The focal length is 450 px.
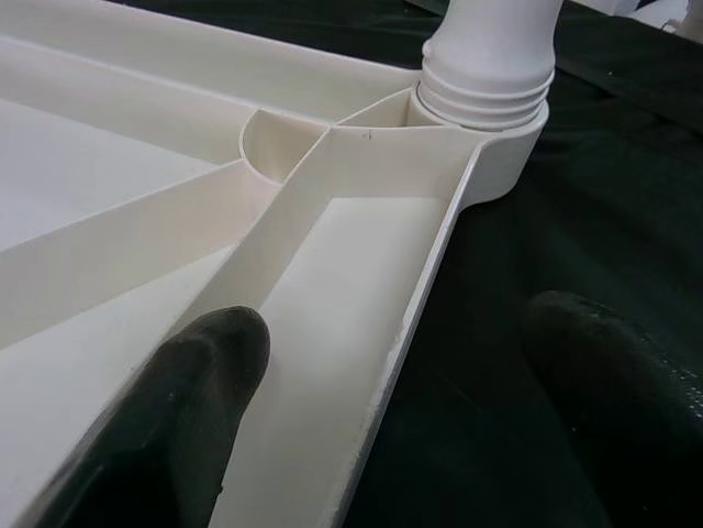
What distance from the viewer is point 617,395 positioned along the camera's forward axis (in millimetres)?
69

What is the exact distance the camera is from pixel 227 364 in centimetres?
7.9

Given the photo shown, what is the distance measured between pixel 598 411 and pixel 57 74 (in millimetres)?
230

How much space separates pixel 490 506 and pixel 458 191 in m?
0.091

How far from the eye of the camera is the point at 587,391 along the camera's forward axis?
0.077 m

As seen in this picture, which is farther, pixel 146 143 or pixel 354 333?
pixel 146 143

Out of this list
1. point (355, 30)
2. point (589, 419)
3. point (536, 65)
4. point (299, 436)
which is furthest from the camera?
point (355, 30)

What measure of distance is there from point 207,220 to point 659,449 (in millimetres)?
139

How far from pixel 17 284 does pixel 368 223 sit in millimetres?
113

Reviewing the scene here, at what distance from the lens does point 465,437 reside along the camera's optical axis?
123 millimetres

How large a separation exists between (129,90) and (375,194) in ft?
0.362

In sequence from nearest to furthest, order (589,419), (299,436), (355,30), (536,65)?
(589,419), (299,436), (536,65), (355,30)

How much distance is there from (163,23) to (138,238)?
111 mm

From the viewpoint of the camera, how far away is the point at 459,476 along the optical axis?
0.379 ft

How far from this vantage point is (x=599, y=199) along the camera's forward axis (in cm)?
19.7

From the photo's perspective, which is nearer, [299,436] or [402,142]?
[299,436]

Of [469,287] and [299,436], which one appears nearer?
[299,436]

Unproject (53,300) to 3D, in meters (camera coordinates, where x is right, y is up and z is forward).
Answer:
(-0.091, -0.011, 0.131)

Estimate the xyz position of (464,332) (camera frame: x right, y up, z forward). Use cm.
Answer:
(3.5, -2.3, 14.7)

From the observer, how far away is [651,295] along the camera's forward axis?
0.164 metres

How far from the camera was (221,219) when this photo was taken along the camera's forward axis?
15.8 cm

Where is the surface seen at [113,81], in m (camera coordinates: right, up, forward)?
(-0.101, 0.075, 0.182)

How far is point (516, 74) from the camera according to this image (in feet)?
0.508
